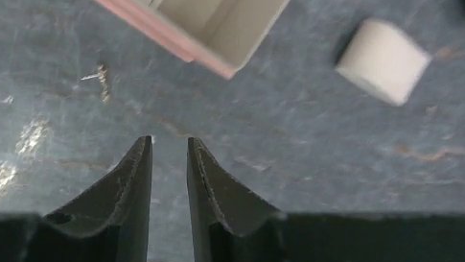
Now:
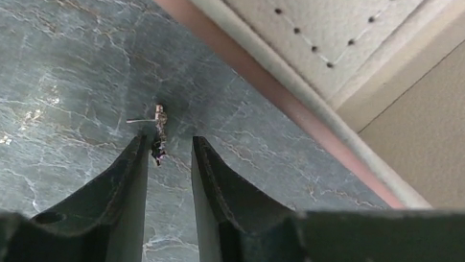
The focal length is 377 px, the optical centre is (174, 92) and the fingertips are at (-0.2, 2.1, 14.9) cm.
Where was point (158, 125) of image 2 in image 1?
[101, 79]
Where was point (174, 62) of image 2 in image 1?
[104, 38]
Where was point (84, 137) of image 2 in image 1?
[57, 93]
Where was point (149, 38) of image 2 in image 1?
[87, 26]
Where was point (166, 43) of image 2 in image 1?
[97, 27]
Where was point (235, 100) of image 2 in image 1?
[146, 57]
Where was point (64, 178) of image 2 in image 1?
[48, 123]
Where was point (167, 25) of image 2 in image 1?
[96, 16]
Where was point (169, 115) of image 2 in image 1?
[107, 72]
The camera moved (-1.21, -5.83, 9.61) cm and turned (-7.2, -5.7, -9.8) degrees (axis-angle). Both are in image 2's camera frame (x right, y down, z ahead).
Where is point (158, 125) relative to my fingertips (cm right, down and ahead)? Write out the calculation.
In image 1: (101, 79)
Lens distortion: small
With the camera's turn undone = (101, 79) rotated by (7.2, 5.7, 9.8) degrees = (146, 23)
Shift in y = 23 - 125 = -102 px
Pixels from centre = 23 - 92 = -69 px
Depth = (focal length * move down - pixels from centre * move ahead) / shift = (377 * (-5.83) - (-69) * 9.61) / (-102) = (-2197.91 - (-663.09)) / (-102) = -1534.82 / (-102) = 15.0 cm
Right of the camera = (x - centre x) * depth / focal length = (158 - 174) * 15.0 / 377 = -0.6 cm
Down from the camera = (y - centre y) * depth / focal length = (125 - 92) * 15.0 / 377 = 1.3 cm
Offset = (right, down, depth) - fingertips = (-0.6, 1.3, 15.0) - (-0.2, 2.1, 14.9) = (-0.4, -0.8, 0.1) cm
Between the fingers? maybe
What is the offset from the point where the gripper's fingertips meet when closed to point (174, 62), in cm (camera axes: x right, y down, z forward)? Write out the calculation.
In image 1: (104, 38)
Lens distortion: small
With the camera's turn undone = (104, 38) rotated by (7.2, 5.7, 9.8) degrees = (155, -19)
Shift in y = -19 - 62 = -81 px
Pixels from centre = -19 - 92 = -111 px
Depth = (focal length * move down - pixels from centre * move ahead) / shift = (377 * (-5.83) - (-111) * 9.61) / (-81) = (-2197.91 - (-1066.71)) / (-81) = -1131.2 / (-81) = 14.0 cm
Right of the camera = (x - centre x) * depth / focal length = (174 - 174) * 14.0 / 377 = 0.0 cm
Down from the camera = (y - centre y) * depth / focal length = (62 - 92) * 14.0 / 377 = -1.1 cm
Offset = (right, down, depth) - fingertips = (0.0, -1.1, 14.0) - (-0.2, 2.1, 14.9) = (0.2, -3.2, -0.9) cm
Between the fingers? no
